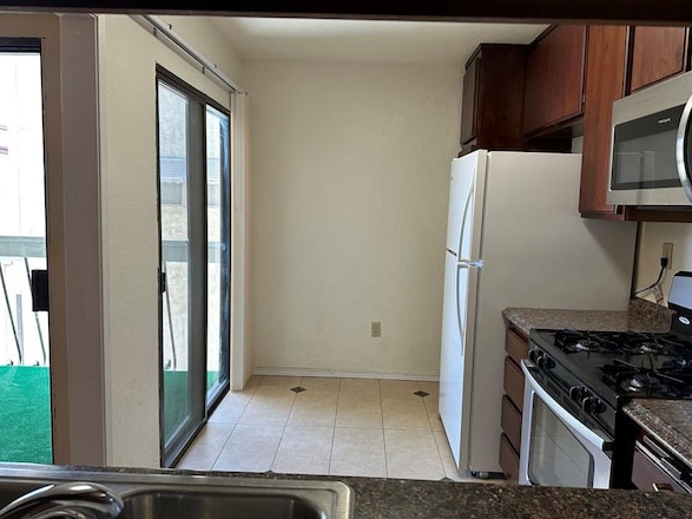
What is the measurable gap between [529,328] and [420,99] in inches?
89.5

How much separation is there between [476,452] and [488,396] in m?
0.31

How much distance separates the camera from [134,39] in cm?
203

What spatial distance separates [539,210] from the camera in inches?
97.9

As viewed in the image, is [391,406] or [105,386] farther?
[391,406]

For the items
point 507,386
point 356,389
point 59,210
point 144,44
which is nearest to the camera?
point 59,210

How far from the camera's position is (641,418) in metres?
1.32

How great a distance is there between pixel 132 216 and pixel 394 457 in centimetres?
192

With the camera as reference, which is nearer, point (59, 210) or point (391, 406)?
point (59, 210)

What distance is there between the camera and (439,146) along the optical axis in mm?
3899

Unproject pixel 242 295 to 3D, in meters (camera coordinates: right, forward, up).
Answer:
(-0.76, 3.75, -0.27)

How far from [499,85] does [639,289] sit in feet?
5.07

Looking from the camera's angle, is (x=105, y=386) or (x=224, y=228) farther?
(x=224, y=228)

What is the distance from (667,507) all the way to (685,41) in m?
1.49

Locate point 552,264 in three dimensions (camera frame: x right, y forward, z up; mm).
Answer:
(1028, 2514, -27)

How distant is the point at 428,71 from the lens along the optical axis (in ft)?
12.6

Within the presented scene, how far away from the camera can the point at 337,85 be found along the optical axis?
388cm

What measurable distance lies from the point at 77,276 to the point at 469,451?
2055 millimetres

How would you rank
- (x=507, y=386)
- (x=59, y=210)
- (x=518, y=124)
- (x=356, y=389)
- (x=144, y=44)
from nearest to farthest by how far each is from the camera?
(x=59, y=210) < (x=144, y=44) < (x=507, y=386) < (x=518, y=124) < (x=356, y=389)

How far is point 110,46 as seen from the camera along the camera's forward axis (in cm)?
183

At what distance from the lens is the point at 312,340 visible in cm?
412

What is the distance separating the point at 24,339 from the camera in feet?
10.7

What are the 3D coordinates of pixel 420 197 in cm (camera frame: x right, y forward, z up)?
(58, 394, 48)
